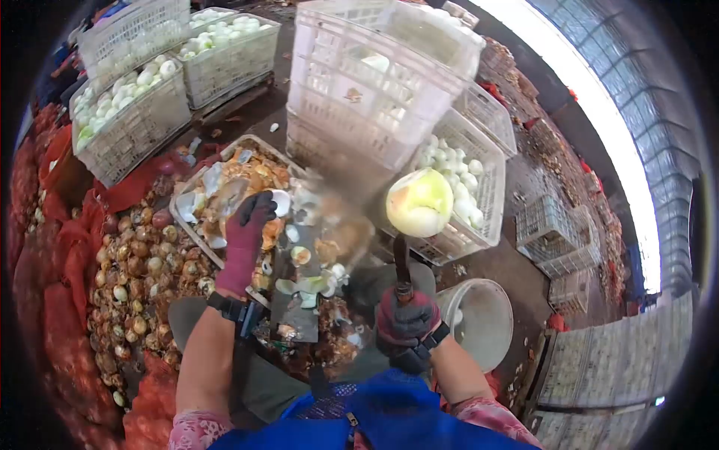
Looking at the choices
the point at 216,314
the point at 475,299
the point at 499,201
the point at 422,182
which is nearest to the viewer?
the point at 422,182

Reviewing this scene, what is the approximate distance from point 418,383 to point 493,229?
1.649 ft

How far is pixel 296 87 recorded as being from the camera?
1.451 ft

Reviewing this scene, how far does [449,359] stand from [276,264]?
0.412 meters

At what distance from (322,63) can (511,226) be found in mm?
1423

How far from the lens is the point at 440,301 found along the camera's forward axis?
2.129 ft

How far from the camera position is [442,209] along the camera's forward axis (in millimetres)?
218

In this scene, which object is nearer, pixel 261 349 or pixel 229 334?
pixel 229 334

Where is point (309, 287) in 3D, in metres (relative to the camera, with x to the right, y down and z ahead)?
(-0.105, 0.130, 0.500)

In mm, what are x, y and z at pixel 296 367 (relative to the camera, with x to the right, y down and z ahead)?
(-210, 489, 696)

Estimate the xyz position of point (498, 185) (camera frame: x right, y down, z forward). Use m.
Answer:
(0.530, -0.165, 0.728)

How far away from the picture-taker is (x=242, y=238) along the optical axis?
1.033 feet

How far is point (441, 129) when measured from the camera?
86.0cm

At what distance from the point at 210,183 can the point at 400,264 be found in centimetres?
54.9

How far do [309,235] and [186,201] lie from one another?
362 mm

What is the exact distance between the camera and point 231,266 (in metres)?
0.309

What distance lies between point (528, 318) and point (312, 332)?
1299 mm

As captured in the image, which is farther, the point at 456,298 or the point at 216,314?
the point at 456,298

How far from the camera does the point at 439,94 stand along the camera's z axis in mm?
314

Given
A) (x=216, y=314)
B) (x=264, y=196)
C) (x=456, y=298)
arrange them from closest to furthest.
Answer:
(x=216, y=314), (x=264, y=196), (x=456, y=298)

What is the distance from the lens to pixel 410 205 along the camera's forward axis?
0.726ft

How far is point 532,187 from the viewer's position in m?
1.505
